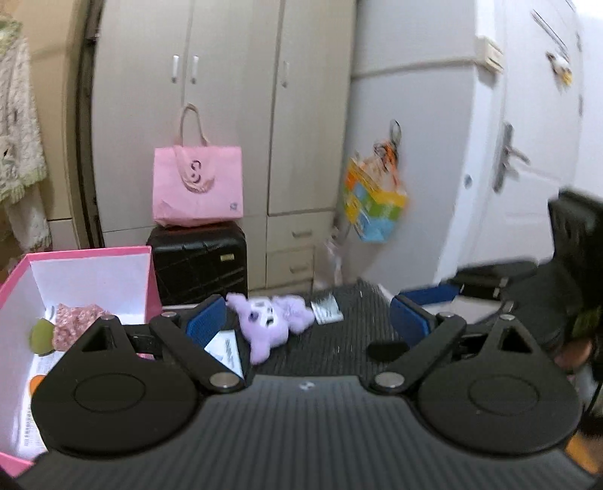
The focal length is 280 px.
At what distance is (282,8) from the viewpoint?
2.790ft

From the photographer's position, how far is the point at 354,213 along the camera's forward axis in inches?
40.20

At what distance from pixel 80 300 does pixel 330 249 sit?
3.581ft

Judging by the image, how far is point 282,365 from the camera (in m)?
0.315

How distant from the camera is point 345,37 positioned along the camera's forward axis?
3.326ft

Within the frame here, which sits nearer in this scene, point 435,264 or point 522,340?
point 522,340

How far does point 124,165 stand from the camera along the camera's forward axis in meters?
0.846

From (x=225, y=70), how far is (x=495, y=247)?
3.851 ft

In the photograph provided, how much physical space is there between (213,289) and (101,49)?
98.2 cm

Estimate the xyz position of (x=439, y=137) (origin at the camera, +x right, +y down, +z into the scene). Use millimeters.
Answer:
(406, -288, 746)

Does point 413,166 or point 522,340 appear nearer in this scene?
point 522,340

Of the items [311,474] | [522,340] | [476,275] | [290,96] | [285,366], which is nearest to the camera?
[311,474]

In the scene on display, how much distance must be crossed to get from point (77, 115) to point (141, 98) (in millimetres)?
285

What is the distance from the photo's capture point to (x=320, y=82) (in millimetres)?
1060

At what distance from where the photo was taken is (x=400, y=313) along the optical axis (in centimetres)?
12.0

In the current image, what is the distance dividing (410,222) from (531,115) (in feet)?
2.035

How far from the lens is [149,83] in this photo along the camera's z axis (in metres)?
0.773

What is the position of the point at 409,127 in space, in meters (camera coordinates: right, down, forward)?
(0.356, -0.356, 0.860)

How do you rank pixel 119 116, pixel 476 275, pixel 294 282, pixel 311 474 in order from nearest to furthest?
pixel 311 474 < pixel 476 275 < pixel 119 116 < pixel 294 282

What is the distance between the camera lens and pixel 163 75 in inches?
30.94

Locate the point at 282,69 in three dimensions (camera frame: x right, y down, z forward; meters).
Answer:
(-0.087, -0.639, 0.972)

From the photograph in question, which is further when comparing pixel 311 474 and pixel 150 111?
pixel 150 111

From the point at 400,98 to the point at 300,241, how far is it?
0.778 m
